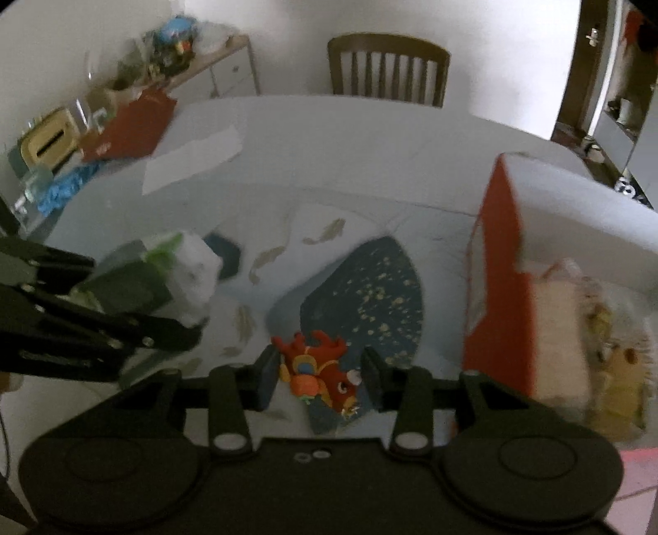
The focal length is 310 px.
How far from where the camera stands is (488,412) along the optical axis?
63 millimetres

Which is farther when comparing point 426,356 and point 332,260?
point 332,260

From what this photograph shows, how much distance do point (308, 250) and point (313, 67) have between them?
1111mm

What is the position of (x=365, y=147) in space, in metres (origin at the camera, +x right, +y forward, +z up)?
(0.051, 0.406, 0.167)

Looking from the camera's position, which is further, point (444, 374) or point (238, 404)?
point (444, 374)

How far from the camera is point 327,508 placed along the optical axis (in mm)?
38

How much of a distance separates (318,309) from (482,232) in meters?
0.15

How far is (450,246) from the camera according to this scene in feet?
0.95

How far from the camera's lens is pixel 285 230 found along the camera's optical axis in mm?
317

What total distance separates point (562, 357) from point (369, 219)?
0.741 ft

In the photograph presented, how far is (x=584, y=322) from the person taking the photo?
0.18 meters

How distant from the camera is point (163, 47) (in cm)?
83.5

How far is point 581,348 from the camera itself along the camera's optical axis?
16.0cm

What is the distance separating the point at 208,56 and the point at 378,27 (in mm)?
631

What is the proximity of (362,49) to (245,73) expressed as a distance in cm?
47.3

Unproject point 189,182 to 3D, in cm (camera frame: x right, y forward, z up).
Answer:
(-19.4, 39.0, 12.0)

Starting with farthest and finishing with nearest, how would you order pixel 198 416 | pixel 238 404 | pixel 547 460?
pixel 198 416
pixel 238 404
pixel 547 460

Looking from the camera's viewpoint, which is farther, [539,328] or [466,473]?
[539,328]

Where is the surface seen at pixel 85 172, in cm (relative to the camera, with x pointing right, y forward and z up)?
(-48.4, 45.4, 19.7)

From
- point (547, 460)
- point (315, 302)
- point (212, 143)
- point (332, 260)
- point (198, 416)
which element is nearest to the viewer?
point (547, 460)

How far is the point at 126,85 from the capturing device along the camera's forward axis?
0.72 meters

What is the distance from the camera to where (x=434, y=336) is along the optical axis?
23.4cm

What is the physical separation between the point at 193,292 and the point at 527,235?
0.28 meters
